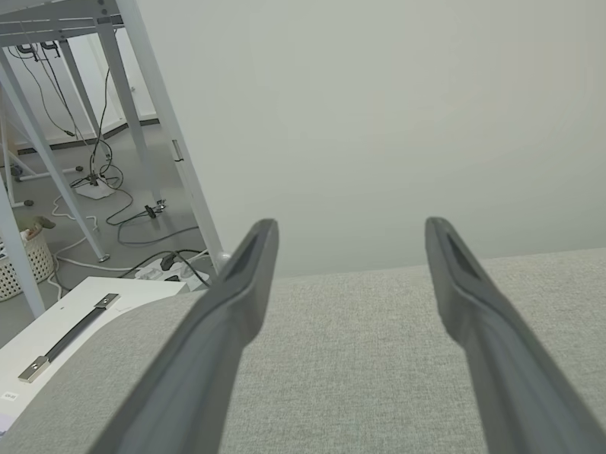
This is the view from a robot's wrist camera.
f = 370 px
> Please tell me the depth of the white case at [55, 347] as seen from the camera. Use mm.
655mm
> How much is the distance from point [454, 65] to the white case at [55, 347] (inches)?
29.6in
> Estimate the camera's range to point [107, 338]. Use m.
0.381m
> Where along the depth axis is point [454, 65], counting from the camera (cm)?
43.6cm
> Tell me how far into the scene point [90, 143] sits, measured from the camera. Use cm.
252.7cm
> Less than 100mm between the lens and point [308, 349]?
no
